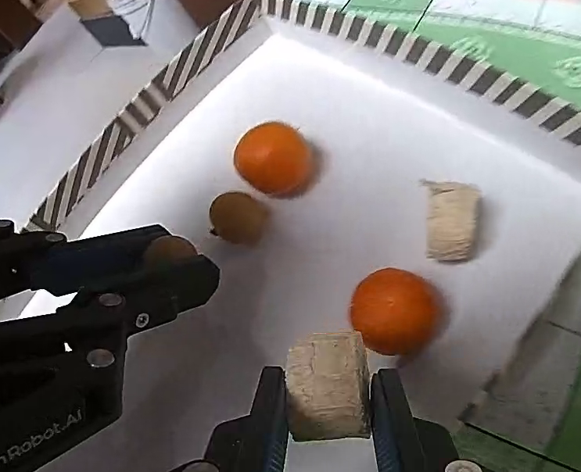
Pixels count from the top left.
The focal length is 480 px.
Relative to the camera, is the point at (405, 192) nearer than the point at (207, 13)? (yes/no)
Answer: yes
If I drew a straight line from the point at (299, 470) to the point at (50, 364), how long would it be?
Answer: roughly 10.5 cm
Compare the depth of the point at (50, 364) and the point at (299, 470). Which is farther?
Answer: the point at (299, 470)
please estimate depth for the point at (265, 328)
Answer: roughly 19.9 cm
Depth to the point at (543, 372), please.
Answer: roughly 15.1 cm
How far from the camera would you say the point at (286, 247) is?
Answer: roughly 21.3 cm
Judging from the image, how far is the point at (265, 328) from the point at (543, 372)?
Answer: roughly 11.2 cm
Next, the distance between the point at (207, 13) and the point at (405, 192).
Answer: roughly 161.2 cm
